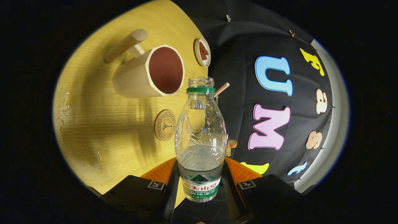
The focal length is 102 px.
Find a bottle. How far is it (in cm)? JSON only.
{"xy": [200, 137], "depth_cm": 9.6}
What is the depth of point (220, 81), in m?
0.66
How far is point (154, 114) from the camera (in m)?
0.23
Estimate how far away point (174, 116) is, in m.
0.30
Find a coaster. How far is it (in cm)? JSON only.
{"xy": [164, 125], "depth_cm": 25.6}
